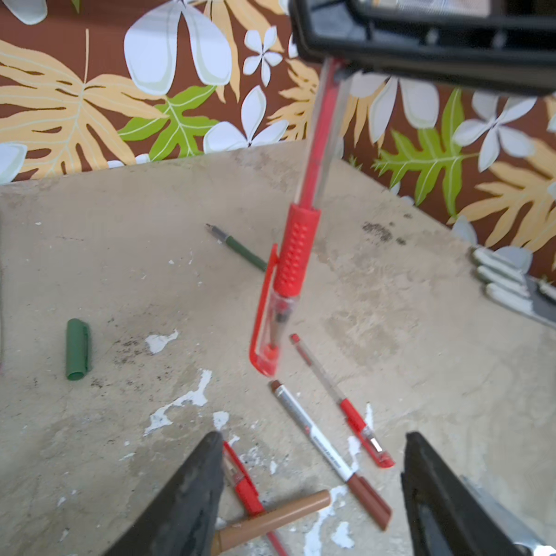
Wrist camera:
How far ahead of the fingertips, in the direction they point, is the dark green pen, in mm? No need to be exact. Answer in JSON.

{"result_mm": 352}

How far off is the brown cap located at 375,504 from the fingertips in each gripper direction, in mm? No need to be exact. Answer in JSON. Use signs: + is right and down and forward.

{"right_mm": 49, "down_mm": 173, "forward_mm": 80}

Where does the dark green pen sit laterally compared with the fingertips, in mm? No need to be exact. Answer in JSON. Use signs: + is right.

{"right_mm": -133}

